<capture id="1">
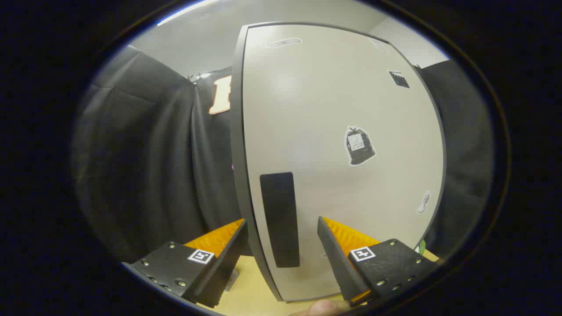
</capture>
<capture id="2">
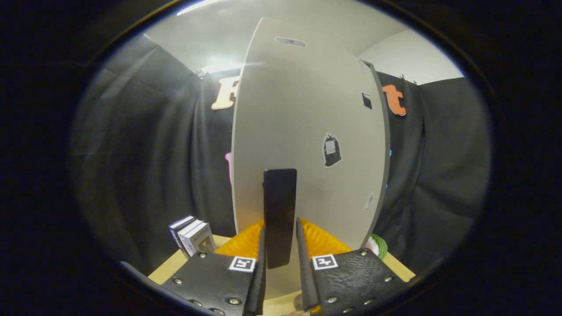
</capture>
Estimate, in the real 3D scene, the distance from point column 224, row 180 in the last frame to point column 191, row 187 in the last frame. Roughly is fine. around 26 centimeters
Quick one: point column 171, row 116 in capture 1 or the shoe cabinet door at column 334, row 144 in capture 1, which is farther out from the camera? point column 171, row 116 in capture 1
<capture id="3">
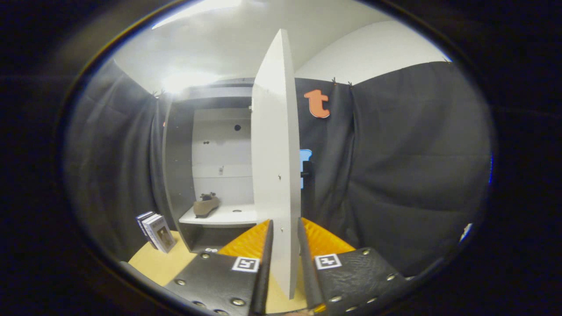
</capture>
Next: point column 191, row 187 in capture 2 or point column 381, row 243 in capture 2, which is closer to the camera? point column 381, row 243 in capture 2
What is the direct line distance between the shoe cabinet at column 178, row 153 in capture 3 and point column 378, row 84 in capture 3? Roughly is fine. around 136 centimeters
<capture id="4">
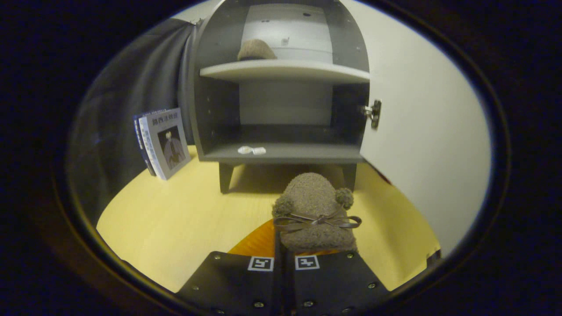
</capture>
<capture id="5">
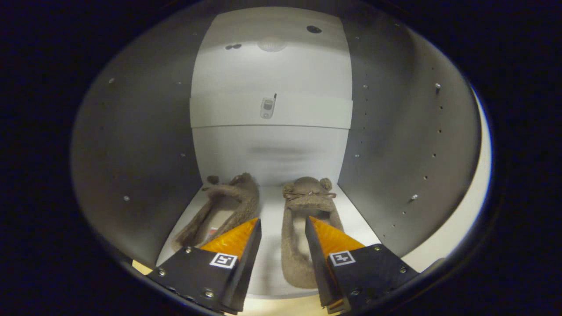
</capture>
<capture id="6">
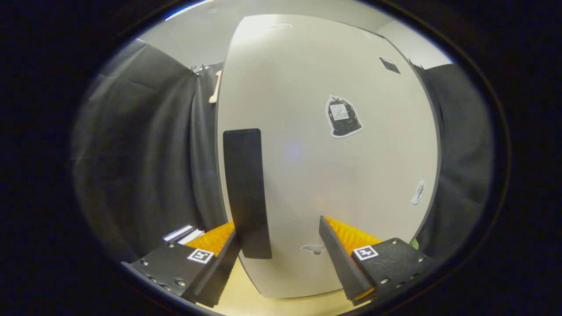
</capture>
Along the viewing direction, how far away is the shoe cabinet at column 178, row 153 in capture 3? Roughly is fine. around 50 centimeters
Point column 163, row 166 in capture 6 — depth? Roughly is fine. around 56 centimeters
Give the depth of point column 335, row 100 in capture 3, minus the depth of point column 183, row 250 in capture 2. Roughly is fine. 59 centimeters
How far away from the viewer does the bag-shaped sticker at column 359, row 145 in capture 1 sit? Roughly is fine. around 16 centimeters
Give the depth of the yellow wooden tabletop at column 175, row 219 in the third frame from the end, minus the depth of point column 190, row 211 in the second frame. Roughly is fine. -54 centimeters
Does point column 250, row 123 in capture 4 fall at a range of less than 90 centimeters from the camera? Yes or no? yes
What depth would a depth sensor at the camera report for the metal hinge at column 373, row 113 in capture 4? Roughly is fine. around 22 centimeters
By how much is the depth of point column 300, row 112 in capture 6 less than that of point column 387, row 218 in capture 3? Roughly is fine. 56 centimeters
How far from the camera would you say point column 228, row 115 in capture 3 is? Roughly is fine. around 75 centimeters
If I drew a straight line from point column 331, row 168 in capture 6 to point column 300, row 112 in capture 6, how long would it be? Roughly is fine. around 8 centimeters
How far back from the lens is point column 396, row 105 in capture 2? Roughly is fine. around 67 centimeters
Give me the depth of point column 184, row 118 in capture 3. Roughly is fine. around 54 centimeters
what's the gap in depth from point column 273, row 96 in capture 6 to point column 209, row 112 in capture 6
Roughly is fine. around 57 centimeters
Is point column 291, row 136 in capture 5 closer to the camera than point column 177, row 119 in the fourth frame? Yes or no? yes
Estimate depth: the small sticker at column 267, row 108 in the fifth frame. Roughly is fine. around 26 centimeters
